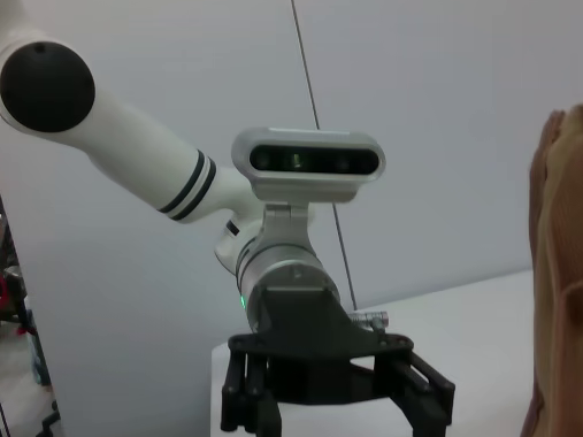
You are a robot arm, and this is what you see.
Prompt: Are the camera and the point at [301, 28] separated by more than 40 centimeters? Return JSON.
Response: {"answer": true}

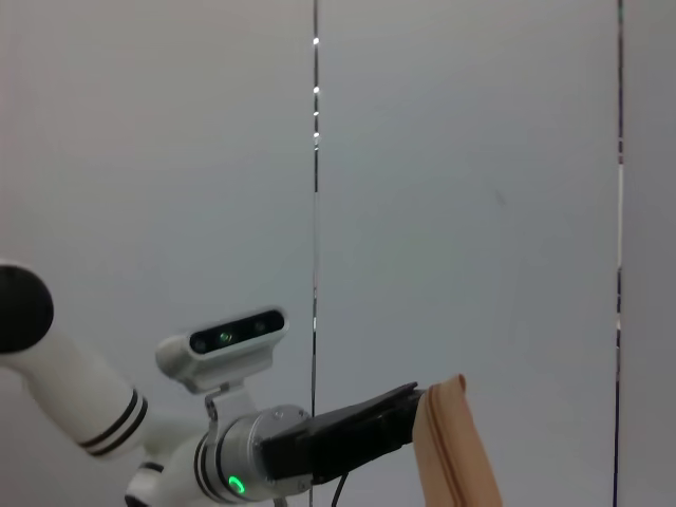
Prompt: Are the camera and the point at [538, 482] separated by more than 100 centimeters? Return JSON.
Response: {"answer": false}

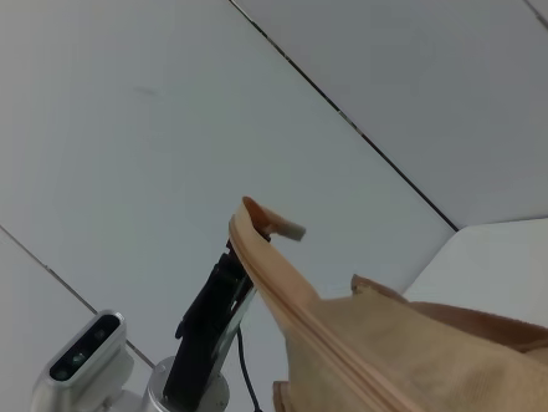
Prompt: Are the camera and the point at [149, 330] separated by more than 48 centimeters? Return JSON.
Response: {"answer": true}

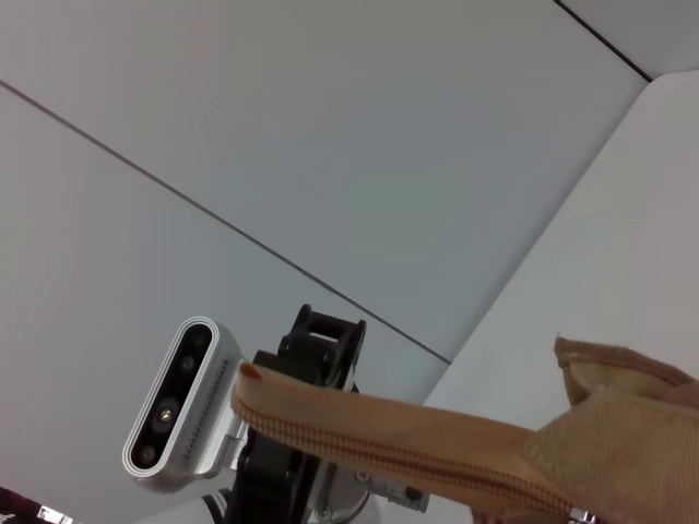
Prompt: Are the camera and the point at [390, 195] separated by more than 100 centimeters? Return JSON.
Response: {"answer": false}

